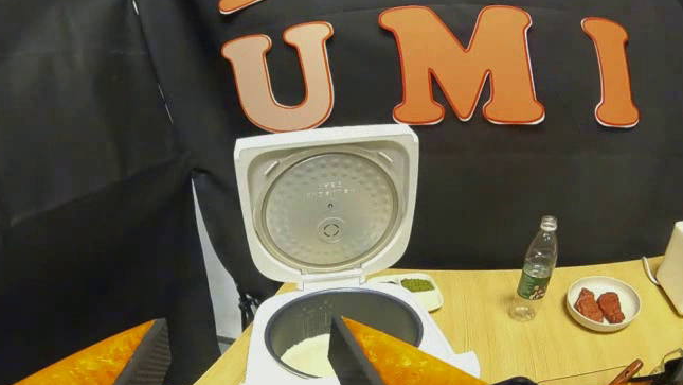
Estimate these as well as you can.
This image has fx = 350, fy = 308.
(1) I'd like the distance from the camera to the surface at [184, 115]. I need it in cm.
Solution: Approximately 95.8 cm.
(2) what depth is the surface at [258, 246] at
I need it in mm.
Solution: Approximately 473 mm.
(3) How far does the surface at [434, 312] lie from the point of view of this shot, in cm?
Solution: Approximately 64.8 cm.
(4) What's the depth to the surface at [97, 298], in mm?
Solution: Approximately 628 mm.
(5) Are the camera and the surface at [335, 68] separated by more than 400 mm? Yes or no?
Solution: Yes.
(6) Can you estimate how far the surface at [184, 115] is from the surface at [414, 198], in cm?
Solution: Approximately 81.8 cm.
